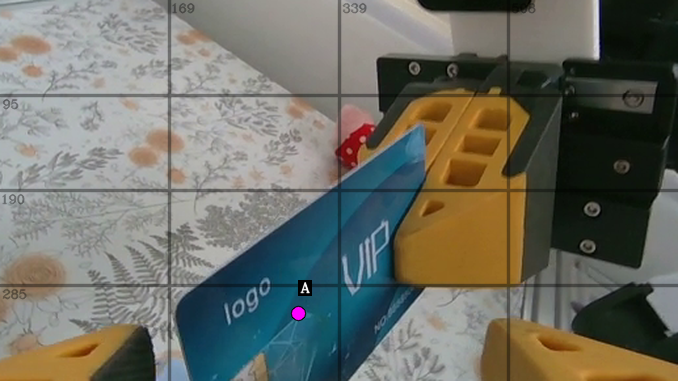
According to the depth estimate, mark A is 0.106 meters from the camera.
